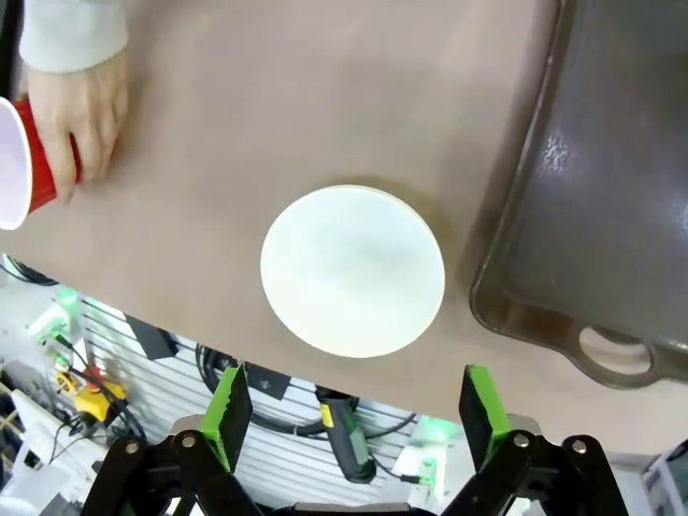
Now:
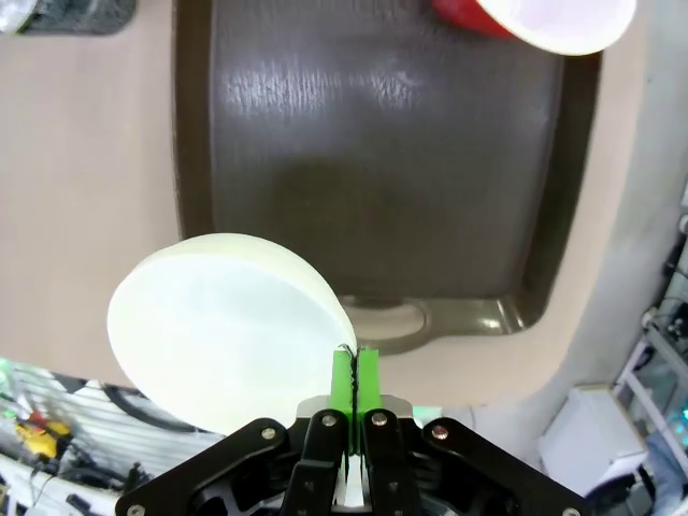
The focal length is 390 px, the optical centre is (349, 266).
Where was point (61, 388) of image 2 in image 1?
[139, 351]
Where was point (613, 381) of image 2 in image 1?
[645, 467]
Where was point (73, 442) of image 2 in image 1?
[127, 409]
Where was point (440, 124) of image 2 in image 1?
out of view
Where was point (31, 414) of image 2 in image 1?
[87, 367]
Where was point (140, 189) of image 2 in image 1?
[441, 148]
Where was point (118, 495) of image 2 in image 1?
hidden
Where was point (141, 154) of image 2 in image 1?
[459, 109]
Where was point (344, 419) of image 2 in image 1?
on the gripper
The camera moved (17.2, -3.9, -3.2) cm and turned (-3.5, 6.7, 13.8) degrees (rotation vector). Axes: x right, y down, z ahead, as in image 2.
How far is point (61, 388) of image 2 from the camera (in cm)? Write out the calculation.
In image 1: (139, 351)
Lens distortion: too large to triangulate
Depth ≈ 57.4 cm
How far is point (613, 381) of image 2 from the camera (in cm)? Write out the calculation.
In image 1: (645, 467)
Lens distortion: too large to triangulate
Depth ≈ 176.3 cm
